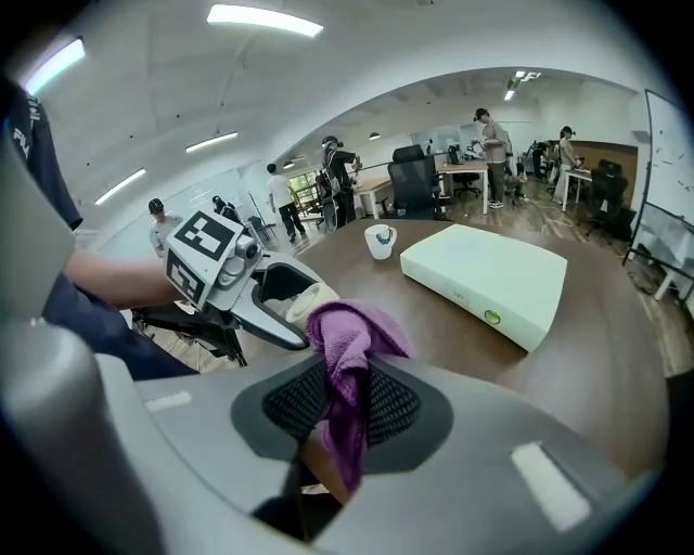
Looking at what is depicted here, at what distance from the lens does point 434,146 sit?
3.61 meters

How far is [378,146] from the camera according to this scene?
13.929 ft

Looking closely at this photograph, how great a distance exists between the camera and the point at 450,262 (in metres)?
0.31

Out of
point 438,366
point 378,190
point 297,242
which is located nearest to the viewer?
point 438,366

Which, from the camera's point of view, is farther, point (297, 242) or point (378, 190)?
point (297, 242)

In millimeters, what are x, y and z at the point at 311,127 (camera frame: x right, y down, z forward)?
(-815, -3310, 3020)

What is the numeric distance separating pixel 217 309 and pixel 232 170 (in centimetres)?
596.7

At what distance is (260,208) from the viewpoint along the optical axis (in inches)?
200.94

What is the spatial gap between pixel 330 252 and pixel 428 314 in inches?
19.17

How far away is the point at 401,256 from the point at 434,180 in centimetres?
186.8

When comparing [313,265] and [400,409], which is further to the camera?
[313,265]

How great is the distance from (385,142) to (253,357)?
5.72 metres

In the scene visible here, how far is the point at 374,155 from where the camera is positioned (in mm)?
4414

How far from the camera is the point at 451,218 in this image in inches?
91.68

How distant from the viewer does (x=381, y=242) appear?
474 mm

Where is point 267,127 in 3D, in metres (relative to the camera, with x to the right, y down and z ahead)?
(-2.368, -4.262, 3.640)

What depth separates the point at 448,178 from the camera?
112.81 inches

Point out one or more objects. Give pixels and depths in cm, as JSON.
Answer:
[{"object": "purple cloth", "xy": [349, 346], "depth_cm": 9.6}]
